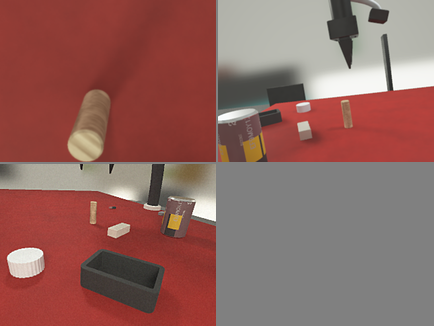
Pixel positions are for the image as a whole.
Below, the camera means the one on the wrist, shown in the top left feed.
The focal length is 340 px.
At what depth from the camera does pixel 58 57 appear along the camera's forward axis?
0.255 meters

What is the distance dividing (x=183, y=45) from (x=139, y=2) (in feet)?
0.146

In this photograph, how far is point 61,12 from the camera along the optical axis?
0.803ft

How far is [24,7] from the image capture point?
245 millimetres

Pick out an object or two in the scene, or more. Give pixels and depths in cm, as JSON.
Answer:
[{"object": "cylinder", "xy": [90, 127], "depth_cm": 20.0}]

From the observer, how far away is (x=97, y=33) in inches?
9.75

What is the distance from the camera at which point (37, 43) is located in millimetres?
253

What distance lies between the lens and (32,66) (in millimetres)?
259

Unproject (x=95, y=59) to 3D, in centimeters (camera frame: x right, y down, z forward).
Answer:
(-0.9, -1.6, 25.4)

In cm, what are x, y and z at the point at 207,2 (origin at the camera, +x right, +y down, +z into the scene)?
(6.9, -5.5, 23.5)

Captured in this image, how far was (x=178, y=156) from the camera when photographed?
0.901 feet

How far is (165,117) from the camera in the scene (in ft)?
0.868
